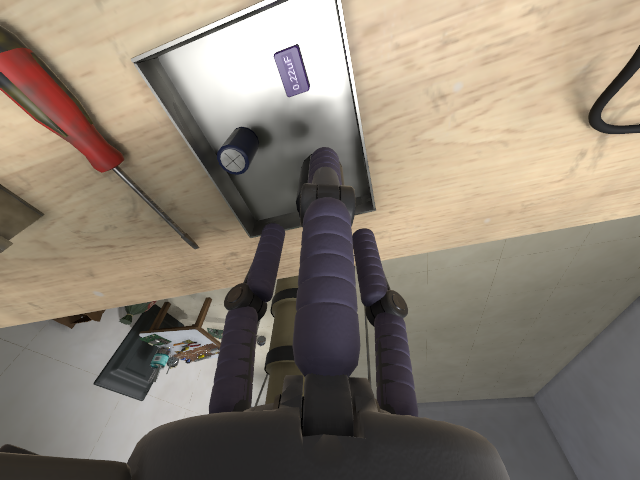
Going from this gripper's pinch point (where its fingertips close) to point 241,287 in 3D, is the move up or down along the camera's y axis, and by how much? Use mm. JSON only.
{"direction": "down", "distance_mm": 30}

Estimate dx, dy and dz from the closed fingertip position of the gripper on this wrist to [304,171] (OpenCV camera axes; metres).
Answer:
(-0.010, -0.035, 0.021)

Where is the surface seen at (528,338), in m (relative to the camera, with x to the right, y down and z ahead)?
(1.793, 0.847, 2.075)

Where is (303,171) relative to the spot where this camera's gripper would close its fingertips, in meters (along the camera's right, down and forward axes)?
(-0.011, -0.035, 0.023)

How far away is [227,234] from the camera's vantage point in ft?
0.72

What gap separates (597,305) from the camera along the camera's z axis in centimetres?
171.3

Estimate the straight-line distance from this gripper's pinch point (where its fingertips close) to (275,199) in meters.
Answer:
0.07

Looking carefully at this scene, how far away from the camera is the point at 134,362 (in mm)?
1580

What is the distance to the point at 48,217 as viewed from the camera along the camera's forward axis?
208 mm

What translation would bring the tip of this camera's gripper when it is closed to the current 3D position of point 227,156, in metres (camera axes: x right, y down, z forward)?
(-0.052, -0.039, 0.004)

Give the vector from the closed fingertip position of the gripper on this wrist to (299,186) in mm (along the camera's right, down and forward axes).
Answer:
(-13, -24, 15)

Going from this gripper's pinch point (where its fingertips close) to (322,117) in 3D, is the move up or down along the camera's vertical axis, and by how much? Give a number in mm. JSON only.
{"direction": "up", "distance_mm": 67}

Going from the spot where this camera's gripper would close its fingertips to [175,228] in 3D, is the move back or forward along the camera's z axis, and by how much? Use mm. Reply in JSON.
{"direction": "forward", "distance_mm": 67}

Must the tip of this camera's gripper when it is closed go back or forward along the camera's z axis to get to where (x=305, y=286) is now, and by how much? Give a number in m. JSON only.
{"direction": "back", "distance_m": 0.078}

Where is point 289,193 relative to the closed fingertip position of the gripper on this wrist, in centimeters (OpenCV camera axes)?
(-2.4, -2.8, 5.5)

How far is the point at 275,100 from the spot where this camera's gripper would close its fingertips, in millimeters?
80

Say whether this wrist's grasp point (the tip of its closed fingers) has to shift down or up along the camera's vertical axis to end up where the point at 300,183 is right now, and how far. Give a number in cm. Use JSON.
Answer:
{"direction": "up", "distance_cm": 2.6}

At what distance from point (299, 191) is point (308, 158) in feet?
0.12
